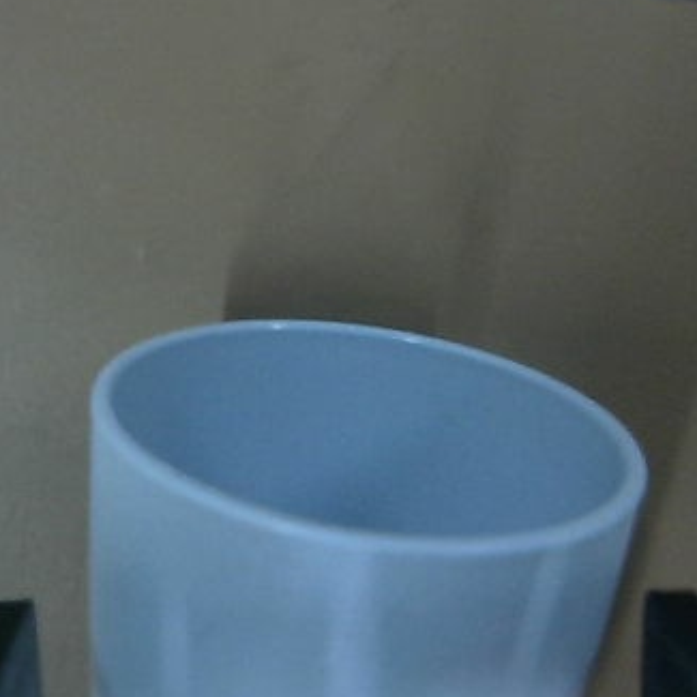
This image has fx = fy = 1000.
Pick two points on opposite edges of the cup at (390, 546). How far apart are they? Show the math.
True size ≈ 7.4 cm
Opposite edges: (91, 546), (627, 546)
Apparent size = 627 − 91 = 536 px
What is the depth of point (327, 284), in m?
0.183
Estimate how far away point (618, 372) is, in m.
0.187
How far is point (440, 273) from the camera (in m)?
0.184
